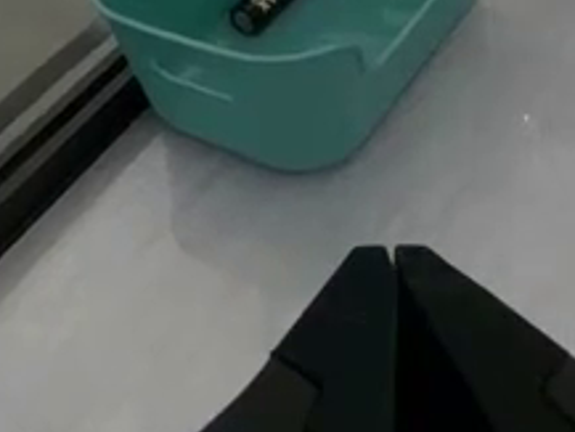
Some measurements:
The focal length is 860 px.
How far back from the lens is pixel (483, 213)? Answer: Approximately 0.274 m.
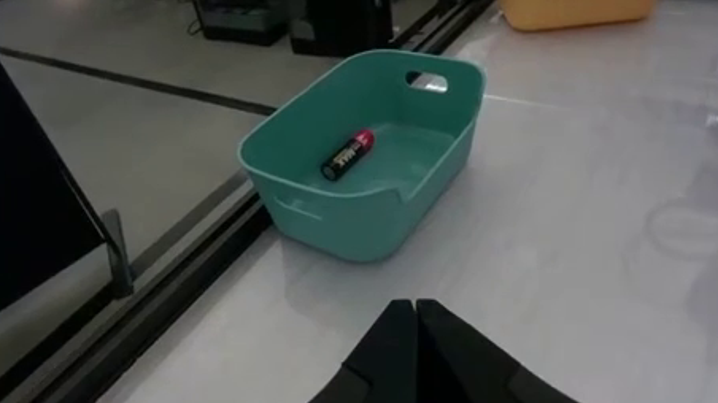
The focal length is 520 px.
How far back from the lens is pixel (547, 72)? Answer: Approximately 0.440 m.
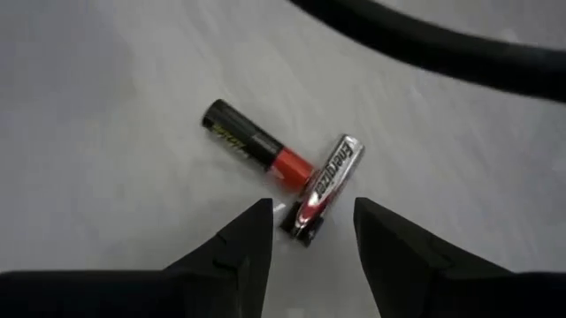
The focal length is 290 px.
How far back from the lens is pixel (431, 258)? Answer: Approximately 0.062 m.
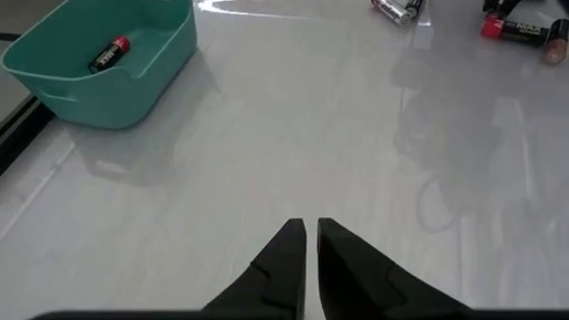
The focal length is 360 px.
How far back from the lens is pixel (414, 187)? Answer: Approximately 0.230 m.
